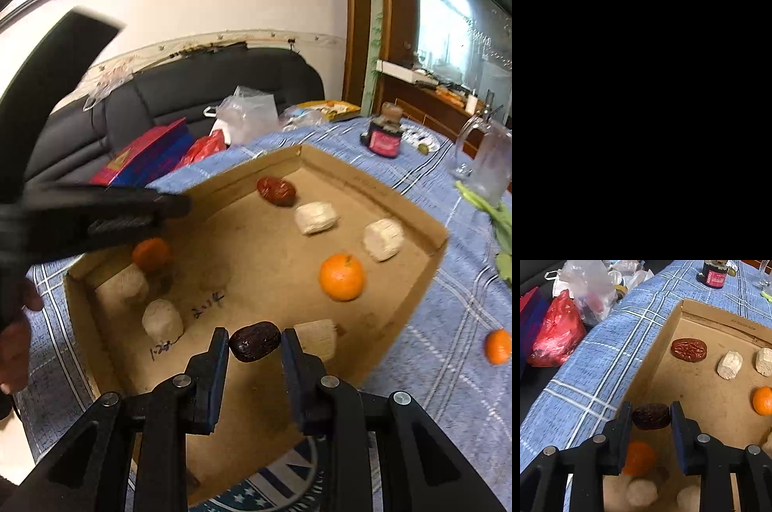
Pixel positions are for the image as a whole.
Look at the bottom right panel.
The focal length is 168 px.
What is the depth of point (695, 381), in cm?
19.4
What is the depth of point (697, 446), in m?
0.073
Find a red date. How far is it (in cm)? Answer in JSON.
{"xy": [688, 349], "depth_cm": 19.6}
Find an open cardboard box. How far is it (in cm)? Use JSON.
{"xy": [739, 321], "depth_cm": 22.1}
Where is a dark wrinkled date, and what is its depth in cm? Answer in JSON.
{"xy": [650, 416], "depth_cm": 11.5}
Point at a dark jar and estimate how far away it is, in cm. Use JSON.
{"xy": [715, 272], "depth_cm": 30.5}
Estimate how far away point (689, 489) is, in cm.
10.9
